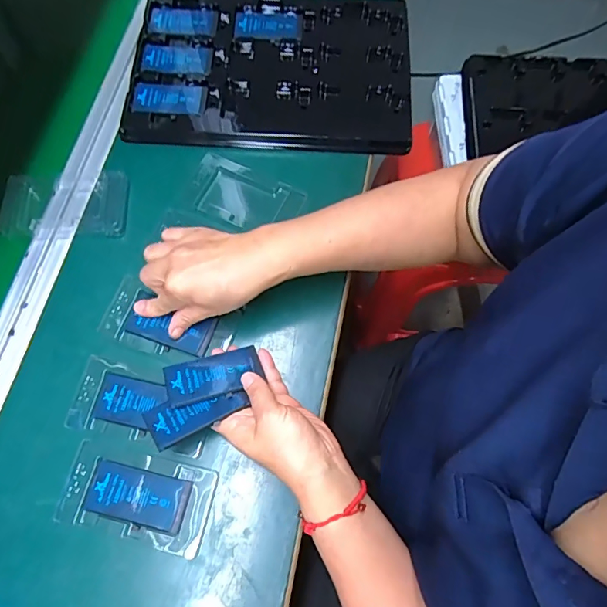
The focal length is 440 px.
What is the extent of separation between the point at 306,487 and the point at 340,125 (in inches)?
15.56

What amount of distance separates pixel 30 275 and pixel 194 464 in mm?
268

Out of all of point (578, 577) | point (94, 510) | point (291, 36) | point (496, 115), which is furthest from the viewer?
point (496, 115)

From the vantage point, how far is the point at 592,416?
19.0cm

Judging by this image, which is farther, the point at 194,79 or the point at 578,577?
the point at 194,79

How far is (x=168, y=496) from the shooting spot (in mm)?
369

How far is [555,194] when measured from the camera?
10.50 inches

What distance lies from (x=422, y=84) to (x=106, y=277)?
0.757 metres

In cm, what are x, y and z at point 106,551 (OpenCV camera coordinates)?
(-16.7, 21.1, 35.2)

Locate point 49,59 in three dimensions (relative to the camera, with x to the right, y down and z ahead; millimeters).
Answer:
(-456, -432, 805)

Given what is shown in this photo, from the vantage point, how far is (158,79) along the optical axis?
53.8cm

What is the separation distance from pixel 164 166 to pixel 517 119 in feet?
1.762

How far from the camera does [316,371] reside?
42.9 centimetres

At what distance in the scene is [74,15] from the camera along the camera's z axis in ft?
2.486

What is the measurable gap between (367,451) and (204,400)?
207mm

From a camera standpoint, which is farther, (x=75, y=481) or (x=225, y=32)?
(x=225, y=32)

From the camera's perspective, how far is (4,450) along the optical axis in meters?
0.387

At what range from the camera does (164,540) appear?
35.4 cm

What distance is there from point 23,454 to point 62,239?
22.0 centimetres

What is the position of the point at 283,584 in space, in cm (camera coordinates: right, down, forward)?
(-1.7, 23.7, 35.3)

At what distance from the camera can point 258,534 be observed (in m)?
0.367

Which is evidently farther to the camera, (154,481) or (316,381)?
(316,381)

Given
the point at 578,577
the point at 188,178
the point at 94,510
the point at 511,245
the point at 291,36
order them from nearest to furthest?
the point at 578,577 → the point at 511,245 → the point at 94,510 → the point at 188,178 → the point at 291,36
